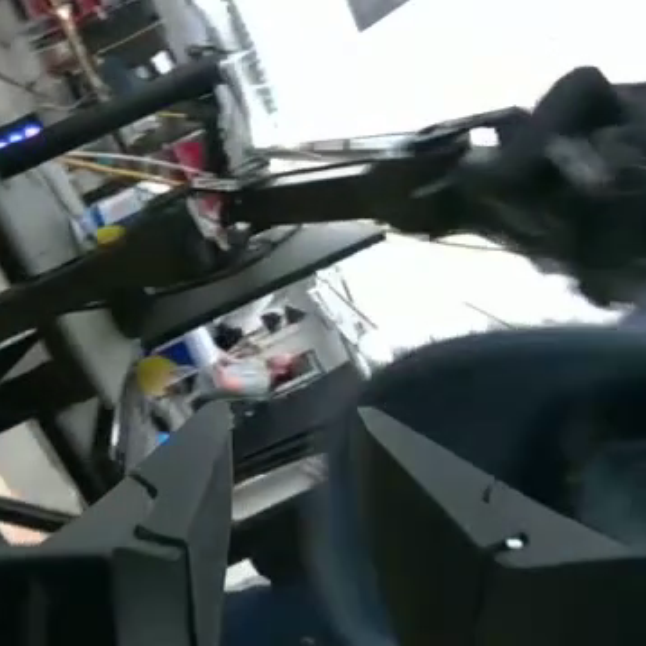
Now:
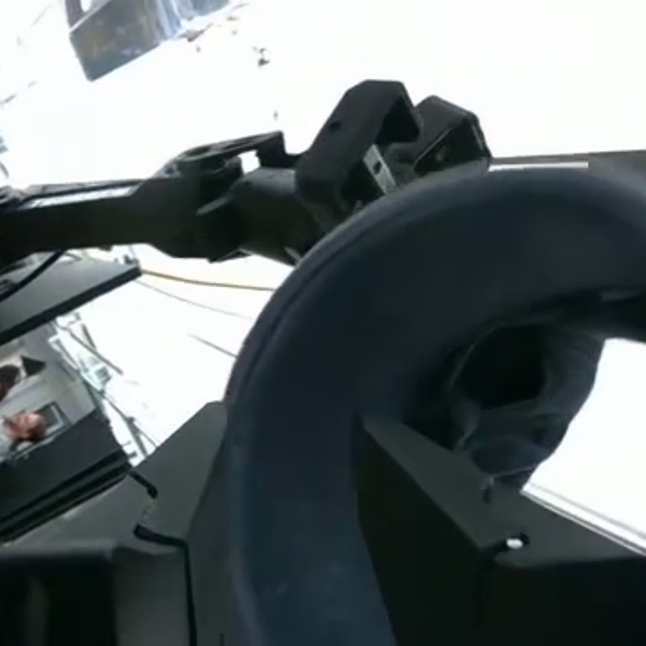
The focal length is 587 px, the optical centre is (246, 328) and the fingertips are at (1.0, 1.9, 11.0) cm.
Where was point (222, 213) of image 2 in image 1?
[442, 195]
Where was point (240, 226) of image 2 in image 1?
[461, 205]
